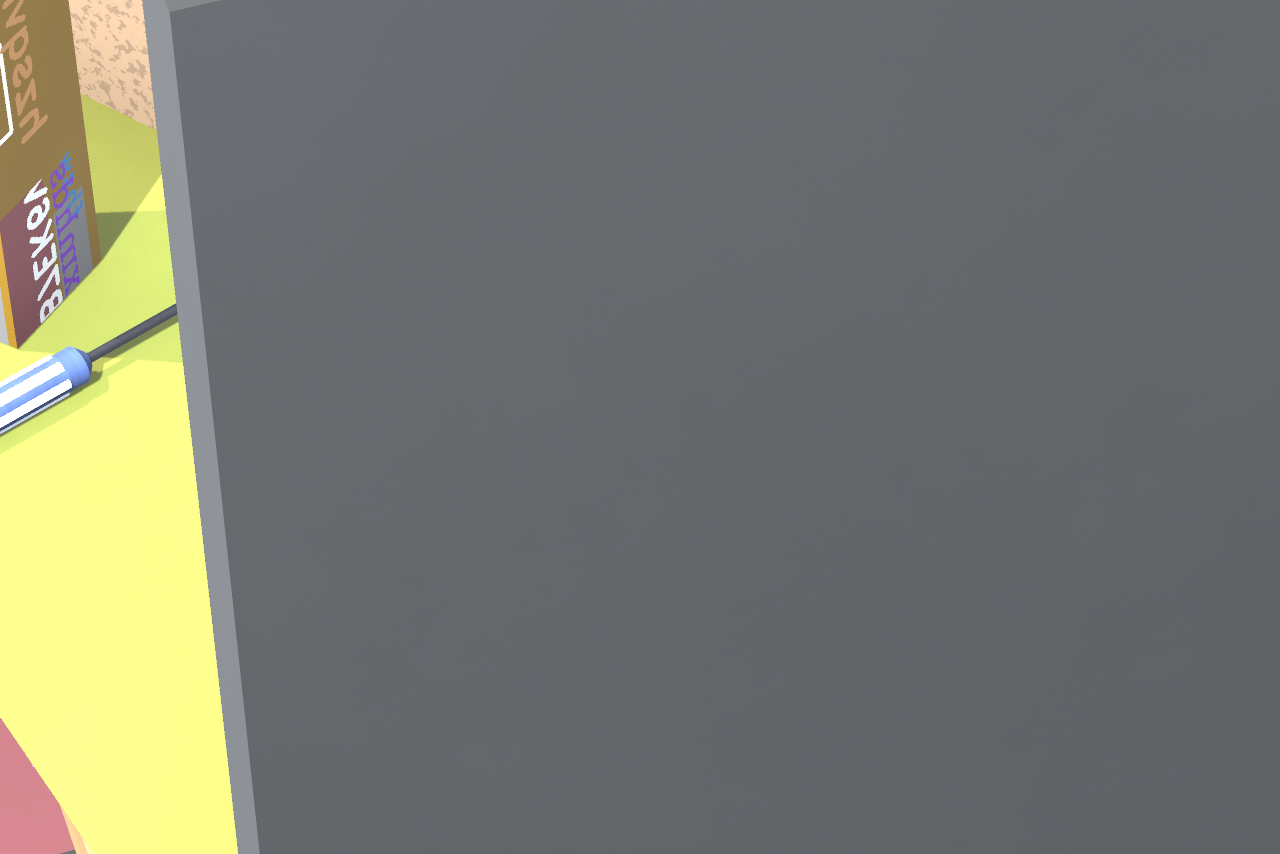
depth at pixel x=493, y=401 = 74cm
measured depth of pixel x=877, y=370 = 77cm
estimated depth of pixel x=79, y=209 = 136cm
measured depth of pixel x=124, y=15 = 140cm
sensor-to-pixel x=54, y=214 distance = 135cm
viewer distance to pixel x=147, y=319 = 136cm
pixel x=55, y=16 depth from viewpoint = 131cm
